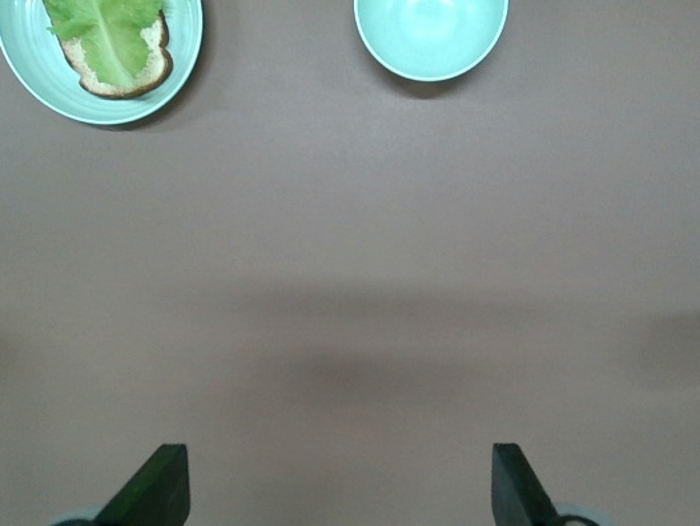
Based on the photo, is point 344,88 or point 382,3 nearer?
point 382,3

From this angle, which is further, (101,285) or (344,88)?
(101,285)

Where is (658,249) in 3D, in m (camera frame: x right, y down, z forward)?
(0.321, -0.014, 0.519)

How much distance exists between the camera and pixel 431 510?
586 mm

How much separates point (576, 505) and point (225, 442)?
1.331ft

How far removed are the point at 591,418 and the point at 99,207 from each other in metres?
0.58

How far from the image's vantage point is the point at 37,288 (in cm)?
57.4

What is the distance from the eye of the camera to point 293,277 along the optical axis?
0.55 meters

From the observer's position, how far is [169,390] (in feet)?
1.91

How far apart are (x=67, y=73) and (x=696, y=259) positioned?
669 mm

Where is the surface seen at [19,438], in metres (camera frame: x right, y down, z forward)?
(-0.379, 0.202, 0.607)

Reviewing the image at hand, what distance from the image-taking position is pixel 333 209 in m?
0.54

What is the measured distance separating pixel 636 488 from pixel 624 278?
0.798 ft

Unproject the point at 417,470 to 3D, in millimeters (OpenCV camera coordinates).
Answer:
(76, 235, 579)

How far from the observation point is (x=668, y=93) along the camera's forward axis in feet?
1.62

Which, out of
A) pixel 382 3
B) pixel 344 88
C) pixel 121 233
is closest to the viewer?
pixel 382 3

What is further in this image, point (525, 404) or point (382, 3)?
point (525, 404)

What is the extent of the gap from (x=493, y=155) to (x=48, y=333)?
51.7 centimetres

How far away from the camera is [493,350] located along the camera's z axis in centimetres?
55.0

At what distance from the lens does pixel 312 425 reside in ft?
1.90

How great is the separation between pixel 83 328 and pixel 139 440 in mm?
142

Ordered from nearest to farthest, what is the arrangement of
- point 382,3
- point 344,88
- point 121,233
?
point 382,3 < point 344,88 < point 121,233

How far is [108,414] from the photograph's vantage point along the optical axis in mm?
594
